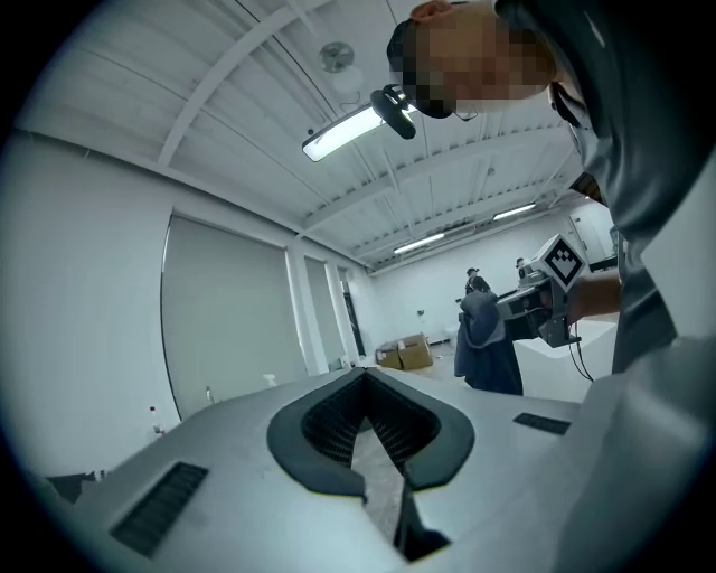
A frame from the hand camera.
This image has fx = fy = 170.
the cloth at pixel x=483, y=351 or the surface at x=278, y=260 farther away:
The surface at x=278, y=260
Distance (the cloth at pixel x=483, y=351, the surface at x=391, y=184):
2.22 meters
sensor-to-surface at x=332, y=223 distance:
2.69 meters
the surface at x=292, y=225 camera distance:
2.20 meters
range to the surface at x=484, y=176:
2.17 meters
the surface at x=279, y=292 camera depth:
2.10 meters
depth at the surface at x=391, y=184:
1.93 meters
